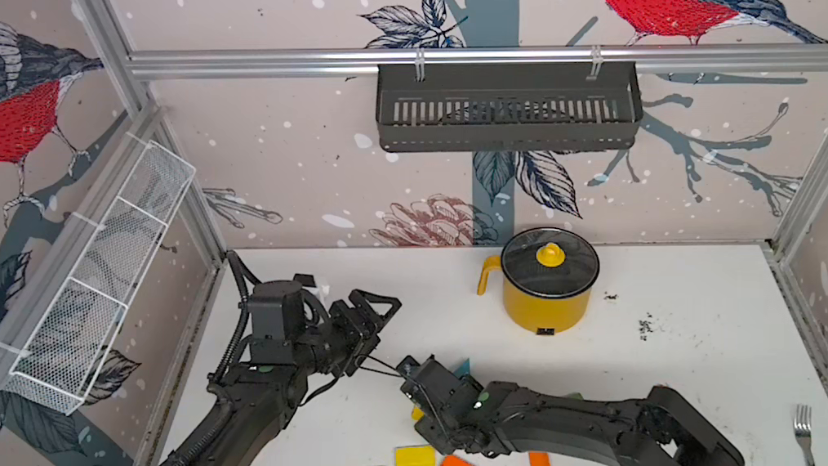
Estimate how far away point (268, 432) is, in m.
0.611
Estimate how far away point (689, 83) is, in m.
1.016
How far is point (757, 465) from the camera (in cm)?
92.9
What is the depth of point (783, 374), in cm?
105.1
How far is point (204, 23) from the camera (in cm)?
92.5
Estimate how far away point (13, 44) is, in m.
0.749
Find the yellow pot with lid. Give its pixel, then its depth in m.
(547, 278), 1.044 m
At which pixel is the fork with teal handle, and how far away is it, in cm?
(803, 414), 96.2 cm
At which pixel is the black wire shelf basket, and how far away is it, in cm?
(467, 106), 107.5 cm
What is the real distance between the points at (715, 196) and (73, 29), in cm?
113.4
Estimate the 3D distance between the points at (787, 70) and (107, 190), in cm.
107.9
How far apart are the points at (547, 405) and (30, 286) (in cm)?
62.4
